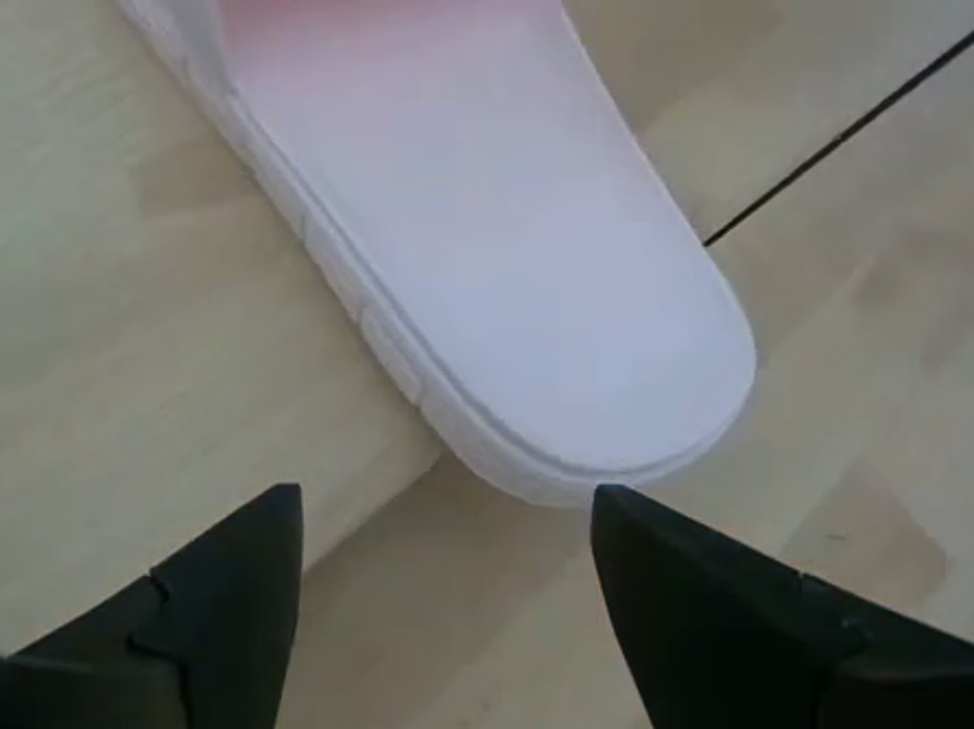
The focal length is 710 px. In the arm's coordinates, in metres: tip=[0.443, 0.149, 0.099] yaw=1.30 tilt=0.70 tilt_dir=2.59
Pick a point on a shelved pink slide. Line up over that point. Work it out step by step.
Shelved pink slide: pixel (413, 112)
Spot straight below the gripper: (350, 574)
Error right in the image ≈ 0.001 m
Error up in the image ≈ 0.098 m
Image right, in the arm's axes = (cos(yaw), sin(yaw)) = (cos(1.30), sin(1.30)) = (0.267, 0.964)
Image up, in the arm's axes = (-sin(yaw), cos(yaw)) = (-0.964, 0.267)
Move = error right * image right + error up * image up = 0.001 * (0.267, 0.964) + 0.098 * (-0.964, 0.267) = (-0.094, 0.027) m
Goal = tip + move = (0.443, 0.149) + (-0.094, 0.027) = (0.349, 0.176) m
Length of the move = sqrt((-0.094)^2 + 0.027^2) = 0.098 m
Already lined up (within 0.02 m)? 0.098 >= 0.02, so no
